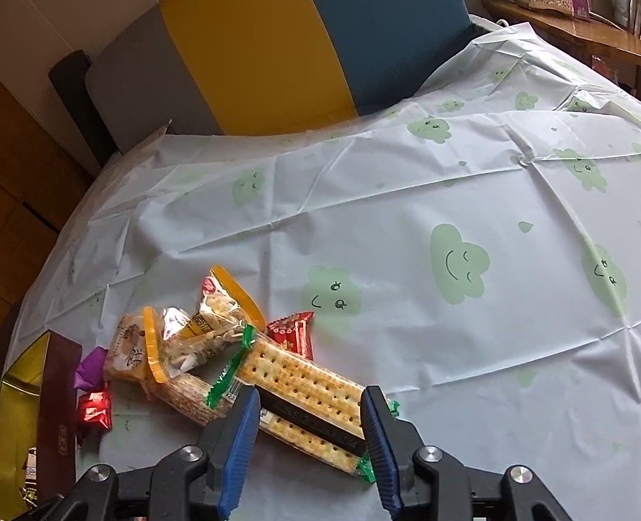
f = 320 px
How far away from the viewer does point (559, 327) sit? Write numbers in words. Sixteen centimetres.
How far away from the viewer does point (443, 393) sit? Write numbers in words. Sixteen centimetres.
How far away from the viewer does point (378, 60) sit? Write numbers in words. Sixty-seven centimetres.
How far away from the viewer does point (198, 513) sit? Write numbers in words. Five centimetres.
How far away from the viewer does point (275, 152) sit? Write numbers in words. Sixty-five centimetres.
